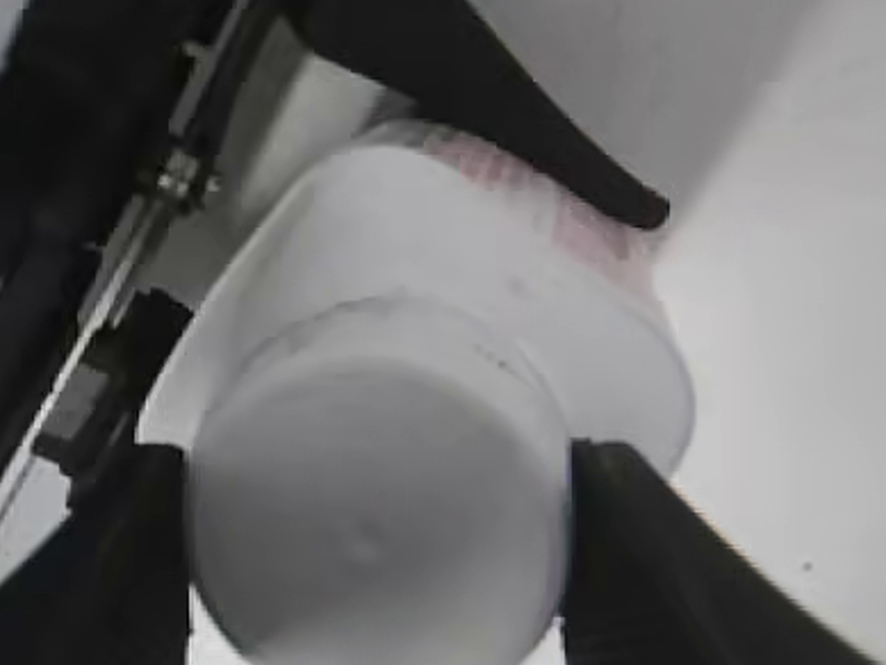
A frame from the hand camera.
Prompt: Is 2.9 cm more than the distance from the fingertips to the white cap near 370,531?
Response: Yes.

